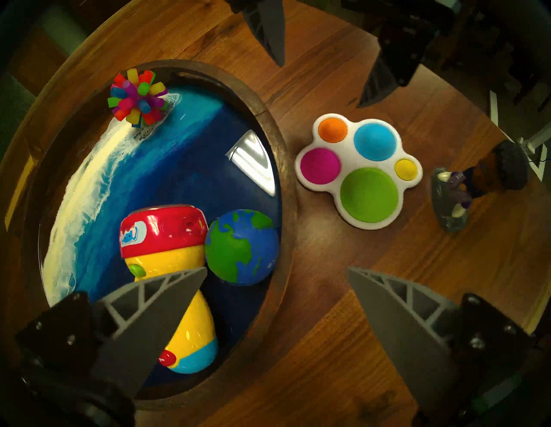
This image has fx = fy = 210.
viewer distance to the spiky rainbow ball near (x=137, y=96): 21.6 centimetres
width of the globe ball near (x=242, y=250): 5.9 centimetres
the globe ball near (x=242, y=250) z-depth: 15.1 centimetres
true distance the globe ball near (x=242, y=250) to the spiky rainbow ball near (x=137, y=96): 22.3 centimetres
